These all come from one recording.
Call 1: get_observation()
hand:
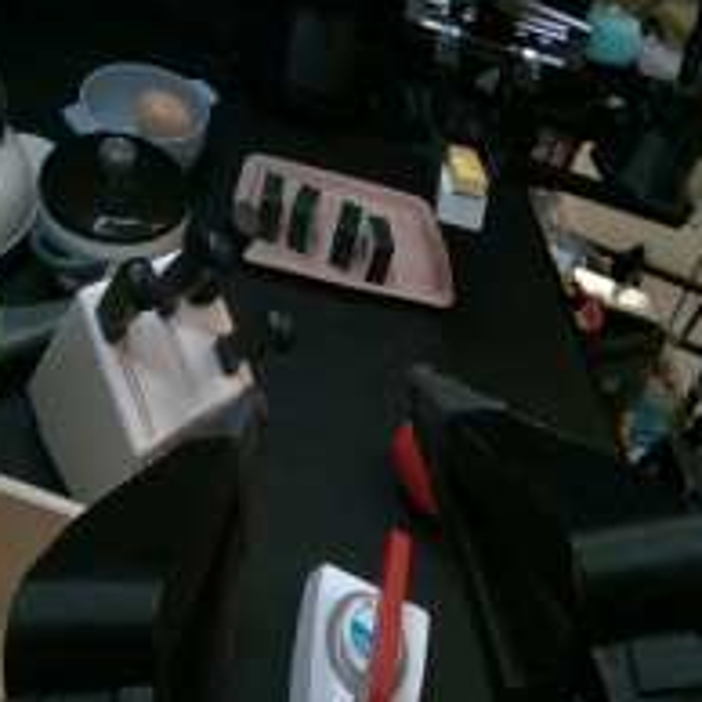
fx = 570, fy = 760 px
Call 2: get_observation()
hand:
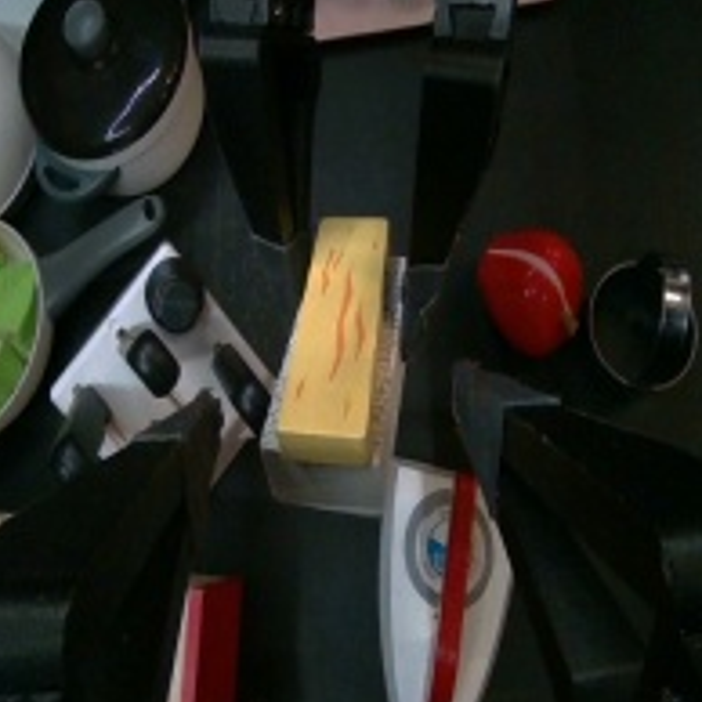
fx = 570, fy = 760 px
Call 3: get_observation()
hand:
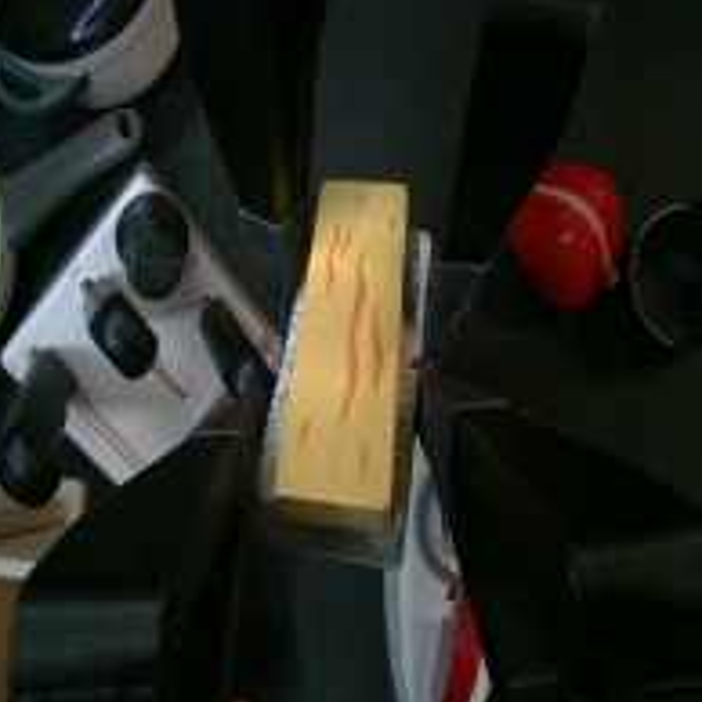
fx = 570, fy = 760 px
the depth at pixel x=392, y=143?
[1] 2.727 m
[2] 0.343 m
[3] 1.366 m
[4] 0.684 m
2
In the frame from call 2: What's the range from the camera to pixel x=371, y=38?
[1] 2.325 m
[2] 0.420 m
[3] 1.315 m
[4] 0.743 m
2
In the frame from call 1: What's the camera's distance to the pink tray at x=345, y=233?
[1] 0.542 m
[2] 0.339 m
1
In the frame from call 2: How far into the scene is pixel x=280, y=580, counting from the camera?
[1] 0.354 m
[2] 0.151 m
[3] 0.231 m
1
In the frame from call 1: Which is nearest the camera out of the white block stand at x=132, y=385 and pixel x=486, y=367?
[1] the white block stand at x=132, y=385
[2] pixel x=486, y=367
1
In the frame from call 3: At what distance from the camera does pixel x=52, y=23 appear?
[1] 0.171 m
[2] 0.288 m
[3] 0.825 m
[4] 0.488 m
2
